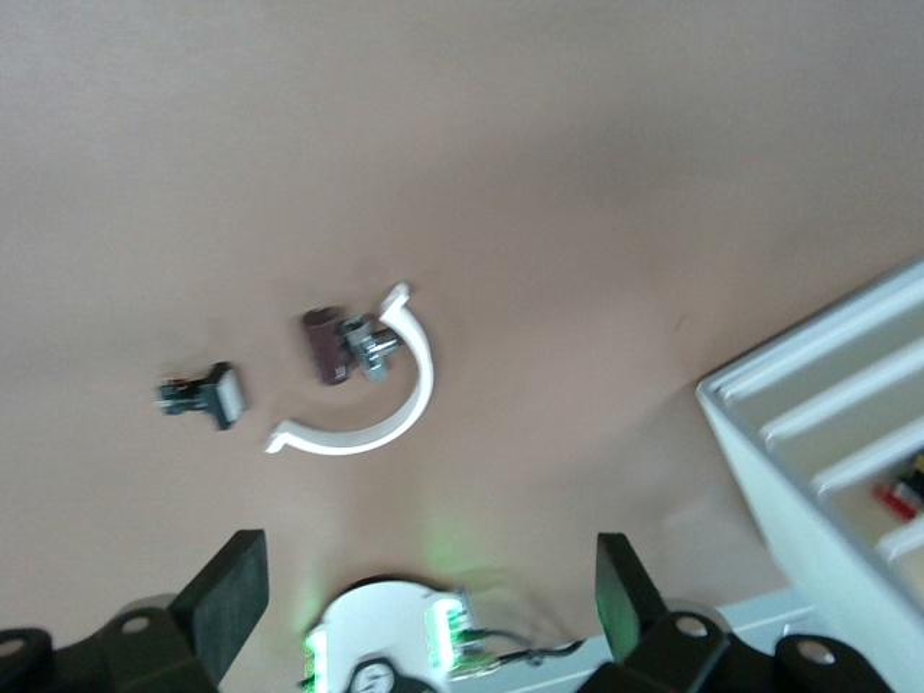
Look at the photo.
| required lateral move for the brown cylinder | left |
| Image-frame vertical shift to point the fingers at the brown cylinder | up |
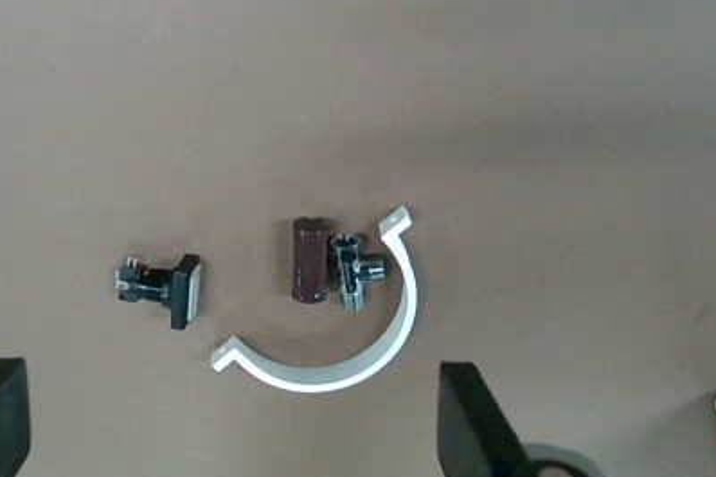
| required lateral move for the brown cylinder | right |
